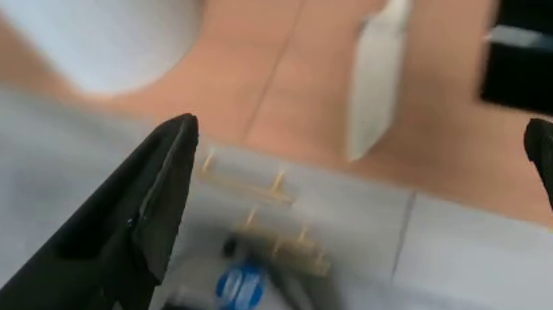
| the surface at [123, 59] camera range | 405 millimetres. |
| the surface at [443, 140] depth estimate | 351 millimetres. |
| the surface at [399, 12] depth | 399 millimetres. |
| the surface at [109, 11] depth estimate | 364 millimetres. |
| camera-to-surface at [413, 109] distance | 366 millimetres. |
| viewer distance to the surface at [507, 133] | 341 millimetres. |
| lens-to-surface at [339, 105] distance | 380 millimetres. |
